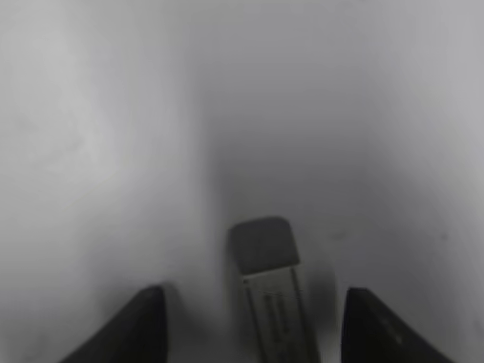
What's the distance between the gripper's fingertips and the eraser seen at (280, 348)?
I'd put it at 0.4 inches.

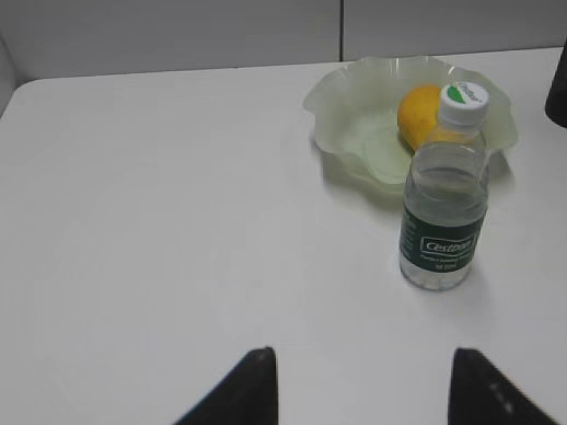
What's the distance between the gripper's fingertips and the bottle seen at (442, 219)?
I'd put it at 11.0 inches.

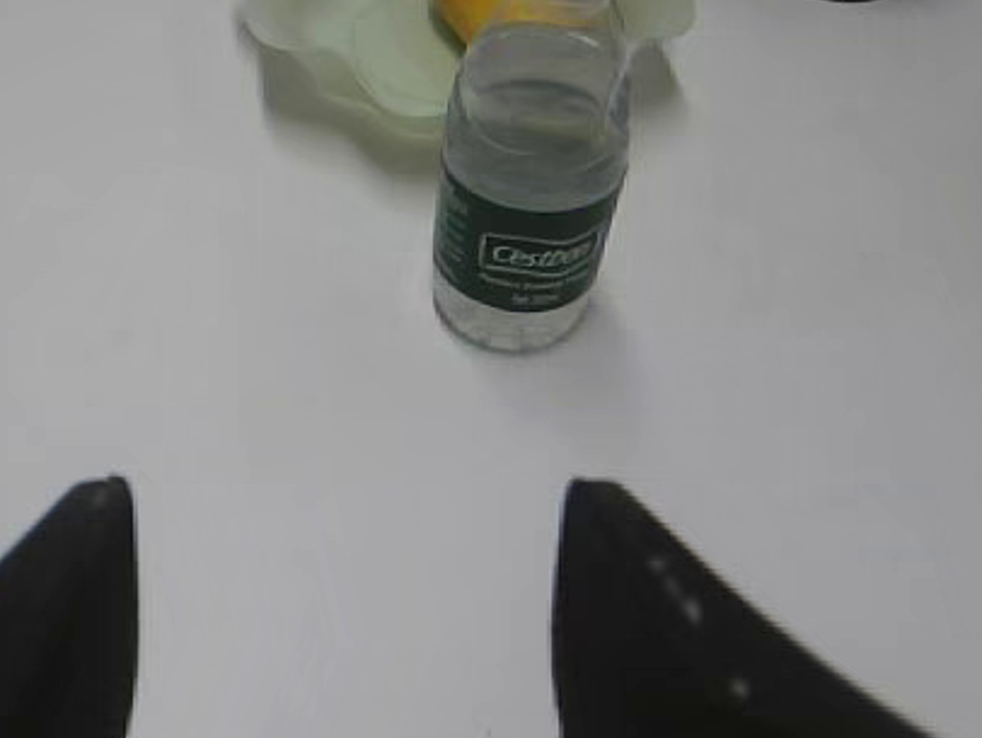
What's the distance between the gripper's fingertips and the bottle seen at (523, 173)?
I'd put it at 10.8 inches.

